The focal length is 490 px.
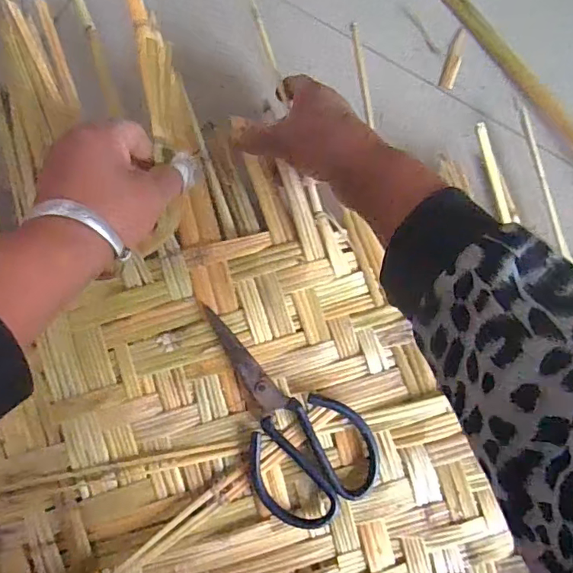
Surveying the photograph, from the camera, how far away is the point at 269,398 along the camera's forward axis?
38.4cm

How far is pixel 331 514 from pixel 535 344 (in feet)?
0.773

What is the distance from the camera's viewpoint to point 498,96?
470 mm

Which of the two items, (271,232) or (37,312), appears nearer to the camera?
(37,312)

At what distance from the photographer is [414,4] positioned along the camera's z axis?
47.9 cm

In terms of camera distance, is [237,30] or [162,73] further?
[237,30]

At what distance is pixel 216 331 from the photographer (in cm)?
39.1

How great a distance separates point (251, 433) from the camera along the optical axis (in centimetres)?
39.1

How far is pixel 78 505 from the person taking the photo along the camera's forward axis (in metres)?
0.381

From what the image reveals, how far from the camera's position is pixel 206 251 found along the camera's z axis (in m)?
0.391

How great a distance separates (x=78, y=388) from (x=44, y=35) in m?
0.262

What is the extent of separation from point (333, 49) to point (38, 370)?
38.0 cm

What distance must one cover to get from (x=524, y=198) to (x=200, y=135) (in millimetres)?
303

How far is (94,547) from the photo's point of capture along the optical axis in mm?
383

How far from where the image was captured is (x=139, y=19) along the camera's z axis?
0.390 metres

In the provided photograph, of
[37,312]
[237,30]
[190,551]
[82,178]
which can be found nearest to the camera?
[37,312]

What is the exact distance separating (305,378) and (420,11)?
0.370m

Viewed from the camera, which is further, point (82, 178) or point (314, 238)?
point (314, 238)

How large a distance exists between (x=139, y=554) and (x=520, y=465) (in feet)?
0.993

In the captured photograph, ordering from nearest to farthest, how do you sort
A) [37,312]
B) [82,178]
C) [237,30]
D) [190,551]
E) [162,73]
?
[37,312], [82,178], [162,73], [190,551], [237,30]

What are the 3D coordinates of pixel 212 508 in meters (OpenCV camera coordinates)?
(-0.059, 0.177, 0.391)

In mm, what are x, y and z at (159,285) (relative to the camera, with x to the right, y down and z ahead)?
(-99, -1, 385)

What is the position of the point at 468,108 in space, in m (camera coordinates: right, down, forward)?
(0.173, -0.169, 0.465)
